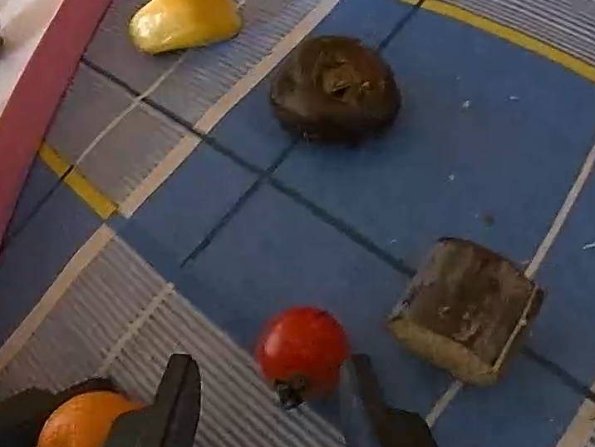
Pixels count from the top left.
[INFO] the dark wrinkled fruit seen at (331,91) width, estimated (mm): 45
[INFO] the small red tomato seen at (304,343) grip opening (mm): 25
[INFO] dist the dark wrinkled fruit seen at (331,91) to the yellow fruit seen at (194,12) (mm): 81
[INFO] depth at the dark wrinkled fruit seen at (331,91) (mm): 166
